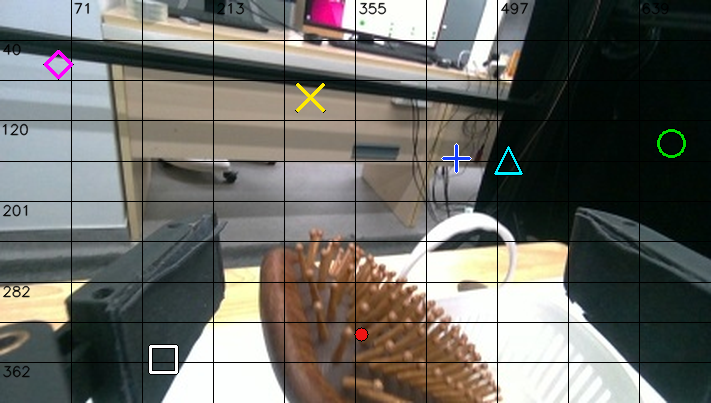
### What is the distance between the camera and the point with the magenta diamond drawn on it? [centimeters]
Approximately 98 centimeters.

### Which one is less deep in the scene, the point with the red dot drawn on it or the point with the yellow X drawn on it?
The point with the red dot drawn on it.

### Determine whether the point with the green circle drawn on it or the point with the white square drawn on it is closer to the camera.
The point with the white square drawn on it.

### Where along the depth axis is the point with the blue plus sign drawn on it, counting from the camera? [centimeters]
Approximately 166 centimeters.

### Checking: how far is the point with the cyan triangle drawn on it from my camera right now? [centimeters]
Approximately 139 centimeters.

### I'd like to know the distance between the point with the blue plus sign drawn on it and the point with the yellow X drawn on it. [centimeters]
Approximately 74 centimeters.

